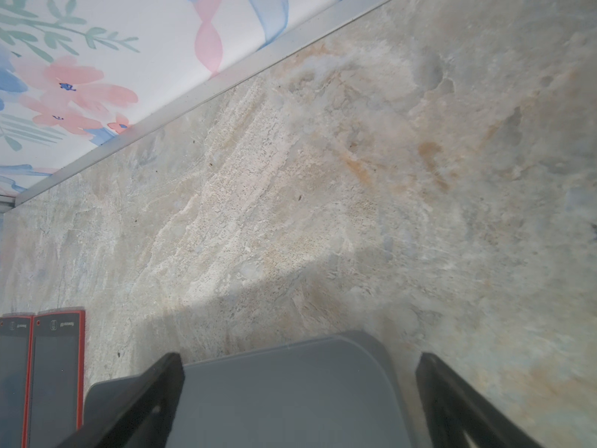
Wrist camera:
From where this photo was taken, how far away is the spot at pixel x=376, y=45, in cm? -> Roughly 16.7 cm from the viewpoint.
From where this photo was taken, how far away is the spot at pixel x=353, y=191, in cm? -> Roughly 16.5 cm from the viewpoint.
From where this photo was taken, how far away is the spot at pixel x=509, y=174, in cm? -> Roughly 12.5 cm from the viewpoint.
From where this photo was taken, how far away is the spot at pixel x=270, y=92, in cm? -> Roughly 20.9 cm from the viewpoint.
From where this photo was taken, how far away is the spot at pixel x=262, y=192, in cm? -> Roughly 20.3 cm from the viewpoint.
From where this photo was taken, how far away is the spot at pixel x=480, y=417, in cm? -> Roughly 6.5 cm from the viewpoint.
